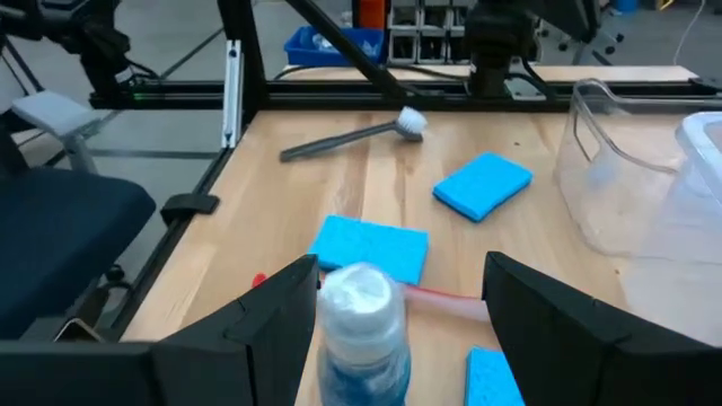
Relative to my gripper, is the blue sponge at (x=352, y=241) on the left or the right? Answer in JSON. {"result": "left"}
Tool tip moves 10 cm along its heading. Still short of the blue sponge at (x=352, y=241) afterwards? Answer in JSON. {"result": true}
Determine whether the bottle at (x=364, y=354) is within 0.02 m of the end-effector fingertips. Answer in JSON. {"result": false}
